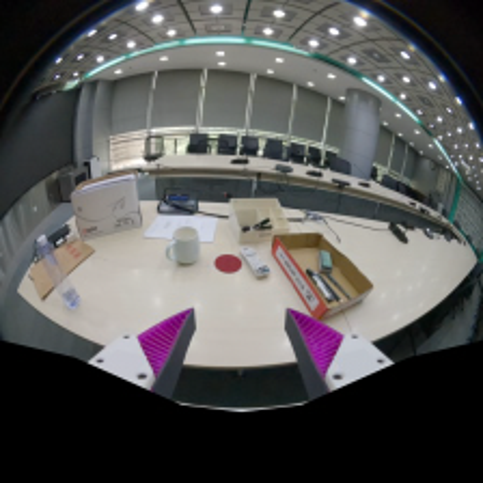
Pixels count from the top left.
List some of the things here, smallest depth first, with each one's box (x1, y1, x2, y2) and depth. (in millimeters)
1. white mug: [166, 226, 201, 265], 546 mm
2. white box: [71, 175, 142, 239], 601 mm
3. white remote control: [242, 246, 270, 278], 621 mm
4. red coaster: [216, 254, 242, 274], 622 mm
5. teal eraser: [319, 250, 332, 274], 647 mm
6. white paper sheet: [144, 216, 218, 244], 763 mm
7. white box: [229, 198, 289, 244], 767 mm
8. black office chair: [382, 175, 397, 192], 3038 mm
9. black office chair: [330, 157, 351, 175], 3095 mm
10. black office chair: [218, 134, 237, 155], 3505 mm
11. black office chair: [188, 134, 211, 153], 3964 mm
12. black office chair: [142, 136, 164, 162], 4053 mm
13. black office chair: [263, 138, 282, 160], 4819 mm
14. black office chair: [239, 136, 259, 155], 4867 mm
15. black office chair: [289, 142, 306, 164], 5274 mm
16. black office chair: [306, 147, 321, 168], 5522 mm

